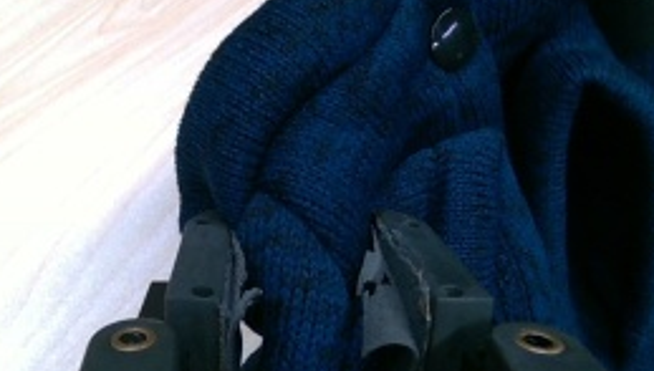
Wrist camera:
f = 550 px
Could you tell me how far apart the small dark button at 450,34 and the spot at pixel 266,193 really are? Report lengths in millimetres. Answer in JSON.
Answer:
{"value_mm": 47}
Could you tell me how far apart the spot at pixel 13,97 and the spot at pixel 407,49 really are? Report lengths in millimetres. Answer in JSON.
Answer:
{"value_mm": 189}
Could you tell me how far apart the spot at pixel 420,69 and the spot at pixel 592,49 really are? Report lengths in millimetres. Answer in JSON.
Answer:
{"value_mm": 47}
Could you tell me how far apart the spot at pixel 122,334 and the spot at pixel 465,200 really are? Report lengths in millimetres. Answer in JSON.
Answer:
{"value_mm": 65}
What is the distance between the camera and the spot at pixel 122,334? Report lengths in millimetres. Answer in JSON.
Answer:
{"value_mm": 67}
